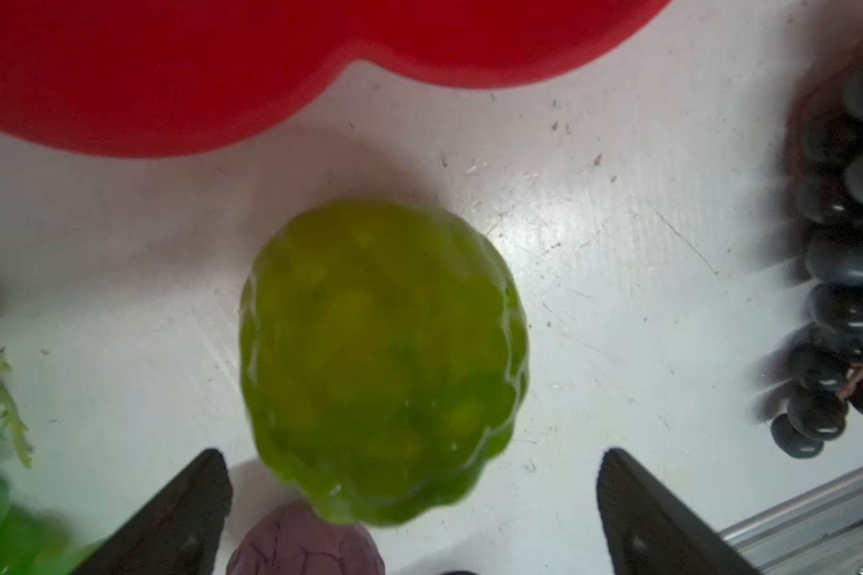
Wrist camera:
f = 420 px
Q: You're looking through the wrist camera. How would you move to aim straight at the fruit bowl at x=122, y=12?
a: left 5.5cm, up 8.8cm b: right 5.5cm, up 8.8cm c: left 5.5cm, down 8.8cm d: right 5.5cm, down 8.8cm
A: a
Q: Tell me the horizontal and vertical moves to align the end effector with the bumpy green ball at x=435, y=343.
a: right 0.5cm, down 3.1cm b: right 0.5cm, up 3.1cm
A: b
